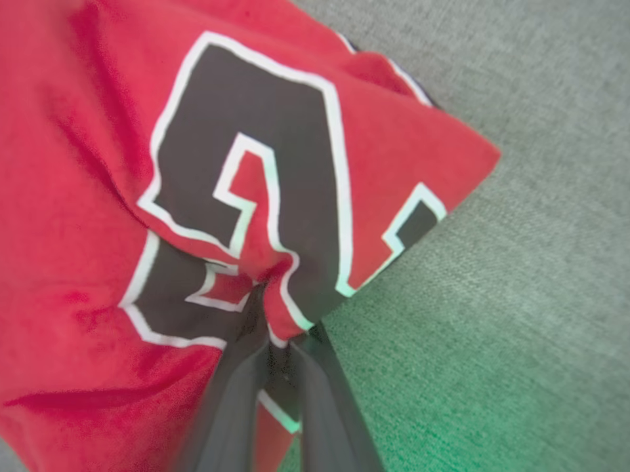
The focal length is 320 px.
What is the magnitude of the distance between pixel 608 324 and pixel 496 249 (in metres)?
0.033

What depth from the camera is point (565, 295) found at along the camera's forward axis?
0.291ft

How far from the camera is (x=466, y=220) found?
9.1 cm

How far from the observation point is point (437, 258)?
0.090 meters

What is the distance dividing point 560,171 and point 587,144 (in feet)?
0.036

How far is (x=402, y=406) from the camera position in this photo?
0.088m

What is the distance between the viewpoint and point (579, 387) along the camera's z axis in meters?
0.087

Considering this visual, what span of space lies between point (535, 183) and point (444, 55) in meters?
0.043

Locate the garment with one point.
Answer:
[20,196]

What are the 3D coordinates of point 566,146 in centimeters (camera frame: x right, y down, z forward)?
(6.7, -2.4, 9.3)

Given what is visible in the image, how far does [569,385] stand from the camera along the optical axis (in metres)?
0.087

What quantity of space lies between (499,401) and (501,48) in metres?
0.096

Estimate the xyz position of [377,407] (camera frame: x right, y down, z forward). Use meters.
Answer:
(0.016, 0.045, 0.088)

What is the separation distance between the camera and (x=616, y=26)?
0.324 feet

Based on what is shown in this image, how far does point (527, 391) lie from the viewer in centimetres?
8.7
